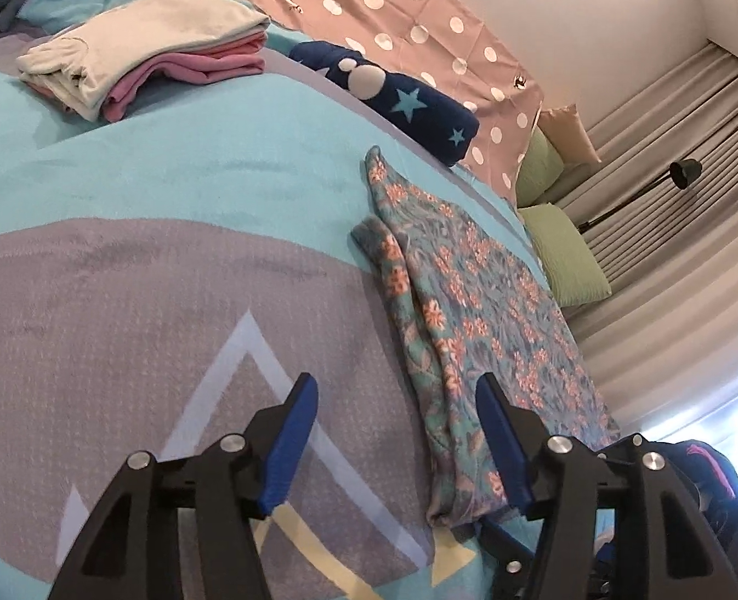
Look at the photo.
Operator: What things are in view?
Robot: Folded clothes and fabrics, a dark blue bundle with stars, a pink polka-dot cloth, pillows, a black lamp, curtains and a patterned bed cover are in view, along with the gripper.
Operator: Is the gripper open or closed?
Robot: The gripper is open, with its fingers spread apart.
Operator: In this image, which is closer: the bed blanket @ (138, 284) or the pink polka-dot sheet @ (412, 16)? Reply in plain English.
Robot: The bed blanket @ (138, 284) and the pink polka-dot sheet @ (412, 16) differ in depth, and the closer of them is the bed blanket.
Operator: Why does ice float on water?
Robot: Ice floats because it is less dense than liquid water.
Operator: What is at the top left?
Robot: A stack of folded clothes
